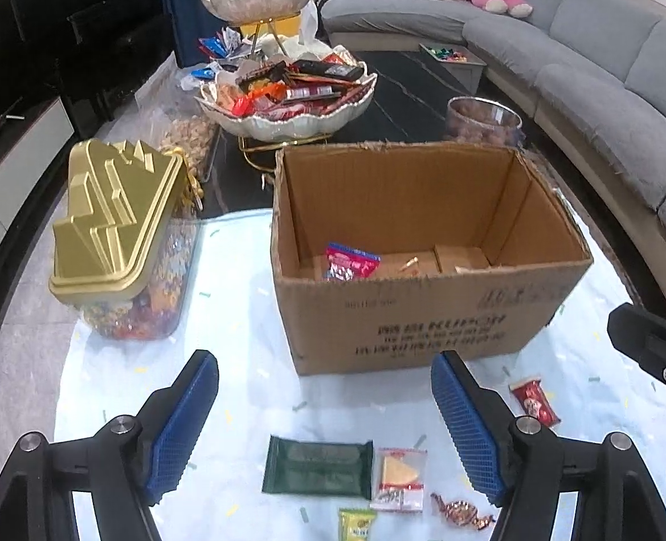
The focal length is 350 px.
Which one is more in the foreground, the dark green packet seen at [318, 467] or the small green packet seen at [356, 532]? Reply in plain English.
In the comparison between the dark green packet seen at [318, 467] and the small green packet seen at [356, 532], the closer to the camera is the small green packet.
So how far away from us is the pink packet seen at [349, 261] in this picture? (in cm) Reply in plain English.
In camera coordinates, the pink packet seen at [349, 261] has a depth of 34.7 cm.
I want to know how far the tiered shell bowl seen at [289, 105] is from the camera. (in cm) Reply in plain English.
Seen from the camera, the tiered shell bowl seen at [289, 105] lies at a depth of 45.2 cm.
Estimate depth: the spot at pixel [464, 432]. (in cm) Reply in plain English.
The spot at pixel [464, 432] sits 8.5 cm from the camera.
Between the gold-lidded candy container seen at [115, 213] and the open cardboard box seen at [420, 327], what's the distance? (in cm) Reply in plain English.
From the gold-lidded candy container seen at [115, 213] to the open cardboard box seen at [420, 327] it is 29.0 cm.
